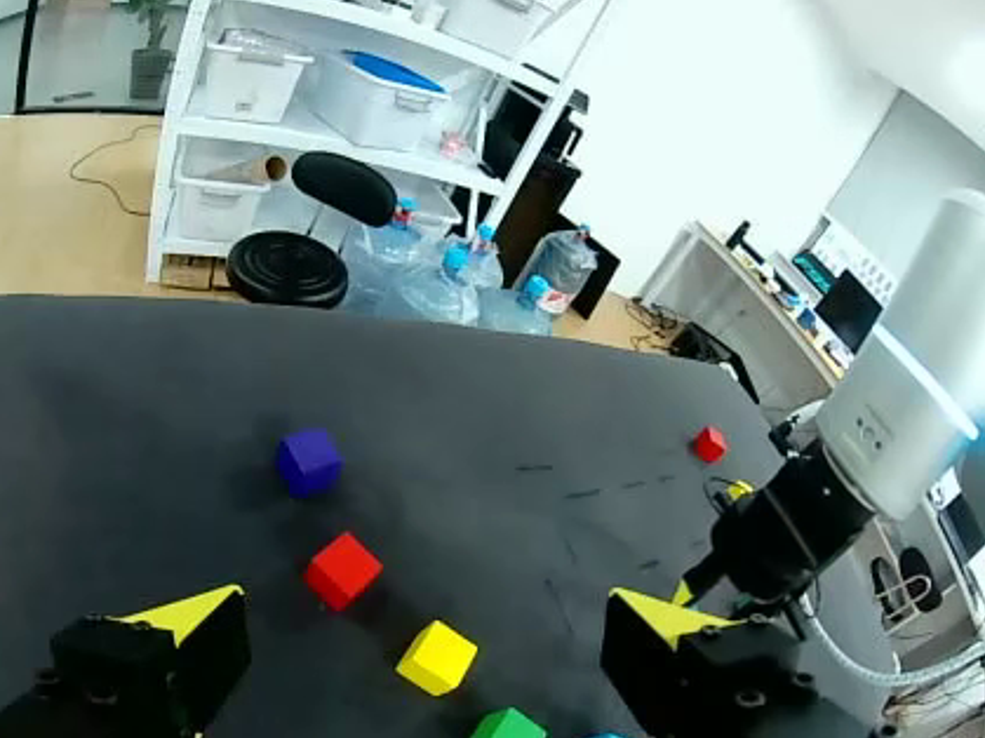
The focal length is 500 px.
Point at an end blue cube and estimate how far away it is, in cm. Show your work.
Location: (311, 461)
Edges: (295, 433), (323, 490)
Size in pixels = √((323 - 295)² + (490 - 433)²) = 64 px
True size ≈ 4.1 cm
Distance = focal length × true size / size in pixels = 500 × 4.1 / 64 = 32.0 cm
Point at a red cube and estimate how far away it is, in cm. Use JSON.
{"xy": [342, 569], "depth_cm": 26.1}
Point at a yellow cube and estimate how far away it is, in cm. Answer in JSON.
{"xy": [436, 663], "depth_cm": 24.4}
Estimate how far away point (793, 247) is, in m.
2.640
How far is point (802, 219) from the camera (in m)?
2.467
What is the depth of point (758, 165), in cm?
218.7
